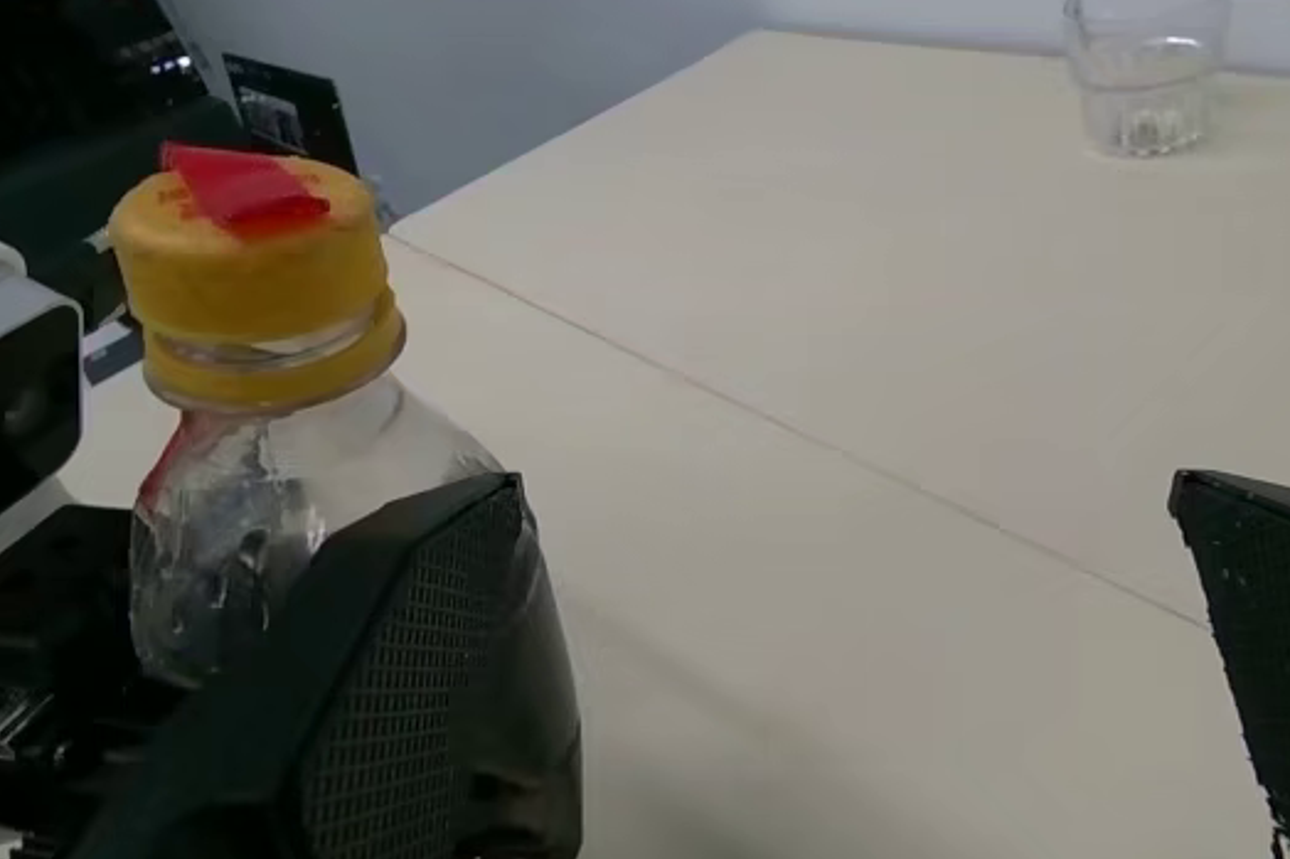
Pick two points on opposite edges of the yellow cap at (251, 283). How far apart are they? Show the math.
Physical size: about 3.0 cm
Edge pixels: (134, 310), (383, 253)
Apparent size = sqrt((383 - 134)^2 + (310 - 253)^2) = 255 px
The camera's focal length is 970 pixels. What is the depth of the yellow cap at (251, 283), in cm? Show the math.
Depth = focal length * physical size / apparent size = 970 * 3.0 / 255 = 11.4 cm
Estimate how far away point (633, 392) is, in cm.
48.0
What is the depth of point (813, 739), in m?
0.302
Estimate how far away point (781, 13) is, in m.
0.872
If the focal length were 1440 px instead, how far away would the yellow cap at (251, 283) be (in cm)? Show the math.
Depth = focal length * physical size / apparent size = 1440 * 3.0 / 255 = 16.9 cm
